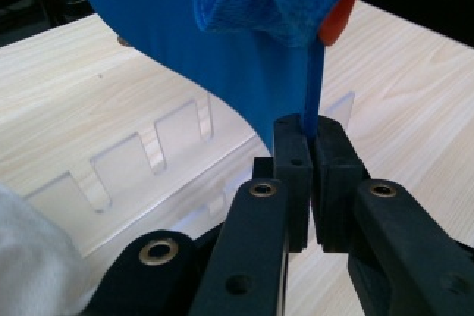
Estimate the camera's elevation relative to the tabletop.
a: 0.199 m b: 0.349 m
a
